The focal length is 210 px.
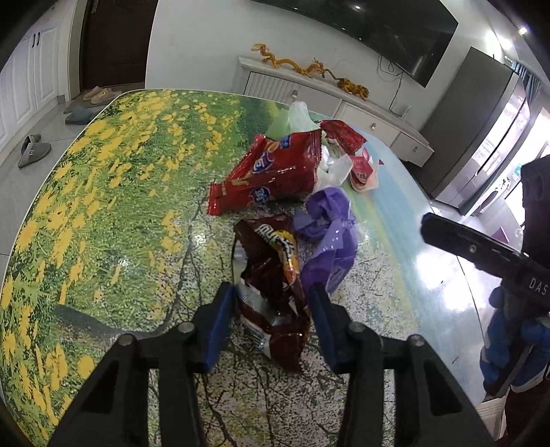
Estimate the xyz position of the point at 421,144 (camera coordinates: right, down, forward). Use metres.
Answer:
(1.315, -0.773, 1.393)

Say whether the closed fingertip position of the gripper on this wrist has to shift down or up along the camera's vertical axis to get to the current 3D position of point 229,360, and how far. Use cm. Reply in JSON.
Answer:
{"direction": "down", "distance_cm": 4.0}

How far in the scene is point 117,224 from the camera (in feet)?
0.425

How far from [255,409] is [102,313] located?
0.110 m

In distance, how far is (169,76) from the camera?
0.971 m

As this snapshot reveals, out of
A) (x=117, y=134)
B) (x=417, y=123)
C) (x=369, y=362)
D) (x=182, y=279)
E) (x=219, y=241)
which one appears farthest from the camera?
(x=417, y=123)

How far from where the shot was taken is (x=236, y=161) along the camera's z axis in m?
0.209

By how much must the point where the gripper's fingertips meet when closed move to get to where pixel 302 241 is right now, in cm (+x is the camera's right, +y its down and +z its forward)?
(2.5, -2.7, 4.1)

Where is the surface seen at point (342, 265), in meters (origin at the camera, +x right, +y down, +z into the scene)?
(0.047, 0.022, 0.134)

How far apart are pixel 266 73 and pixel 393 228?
41.50 inches

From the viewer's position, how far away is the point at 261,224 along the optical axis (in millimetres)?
127

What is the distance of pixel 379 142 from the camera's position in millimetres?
419

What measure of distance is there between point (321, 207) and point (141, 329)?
0.474 feet

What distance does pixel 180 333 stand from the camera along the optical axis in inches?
2.76

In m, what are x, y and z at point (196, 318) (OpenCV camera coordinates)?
(-0.033, 0.038, 0.083)

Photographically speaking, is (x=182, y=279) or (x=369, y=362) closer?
(x=369, y=362)

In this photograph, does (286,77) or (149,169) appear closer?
(149,169)

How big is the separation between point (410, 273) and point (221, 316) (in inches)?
8.15

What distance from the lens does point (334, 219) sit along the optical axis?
0.453ft

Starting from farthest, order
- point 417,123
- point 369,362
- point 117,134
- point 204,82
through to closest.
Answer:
point 417,123 → point 204,82 → point 117,134 → point 369,362

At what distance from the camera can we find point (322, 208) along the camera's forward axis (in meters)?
0.148

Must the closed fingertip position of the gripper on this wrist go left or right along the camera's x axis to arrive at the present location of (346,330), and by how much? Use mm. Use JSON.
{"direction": "right", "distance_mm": 30}

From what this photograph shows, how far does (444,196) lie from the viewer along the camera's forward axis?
1.565 meters

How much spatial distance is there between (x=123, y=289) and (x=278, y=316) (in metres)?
0.099

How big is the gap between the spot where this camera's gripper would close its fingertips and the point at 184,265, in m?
0.059

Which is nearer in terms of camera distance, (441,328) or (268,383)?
(268,383)

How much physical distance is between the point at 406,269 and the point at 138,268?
248mm
